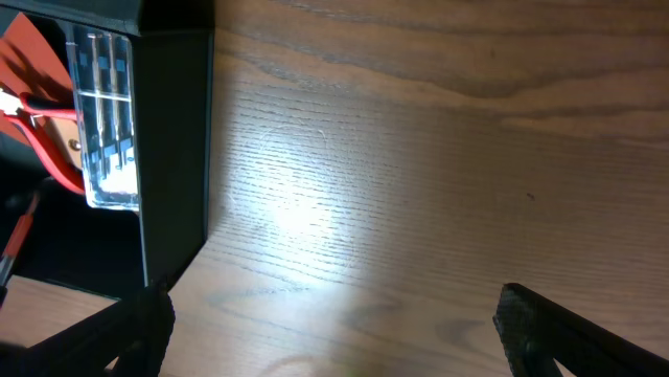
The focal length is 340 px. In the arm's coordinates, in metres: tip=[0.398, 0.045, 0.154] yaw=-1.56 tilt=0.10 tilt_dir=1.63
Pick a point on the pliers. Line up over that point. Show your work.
Pliers: at (24, 106)
Where the gripper would land: (355, 138)
Error right in the image ~ -0.223 m
Error up in the image ~ 0.025 m
Image right, in the arm's axes = (cos(yaw), sin(yaw)) = (cos(-1.56), sin(-1.56)) = (0.011, -1.000)
Image up, in the arm's axes = (-sin(yaw), cos(yaw)) = (1.000, 0.011)
Move = error right * image right + error up * image up = -0.223 * (0.011, -1.000) + 0.025 * (1.000, 0.011) = (0.023, 0.223) m
New position = tip + move = (0.398, 0.045) + (0.023, 0.223) = (0.421, 0.268) m
Distance to move = sqrt(0.023**2 + 0.223**2) = 0.224 m
Lined up before moving (within 0.02 m)? 0.224 >= 0.02, so no
